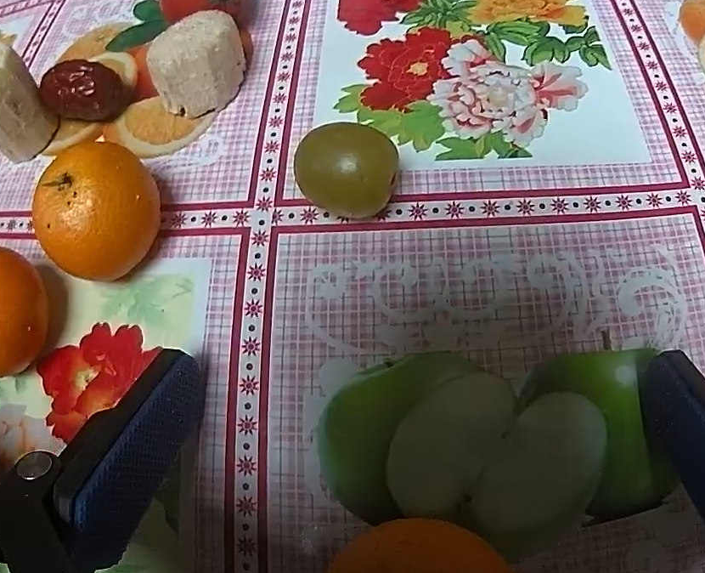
Using depth, how far is pixel (421,89) from pixel (509,166)? Report lengths in mm. Roughly 37 mm.
Determine the distance from pixel (544,537) to pixel (197,511). Report lengths in mm. Roughly 75 mm.
Quick sanity check: pixel (544,537) more than 180 mm out from the camera? Nope.
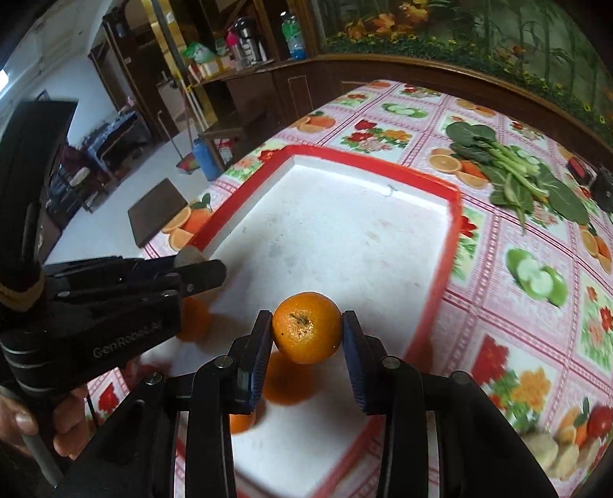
Using depth, how far is pixel (496,186) from pixel (252,146)? Report lengths in mm. Roughly 1109 mm.
Determine the distance from pixel (385,317) to pixel (462,89). Report lengths in mm. Roughly 1116 mm.
Quick sanity check: pixel (144,185) more than 3100 mm out from the camera? Nope.
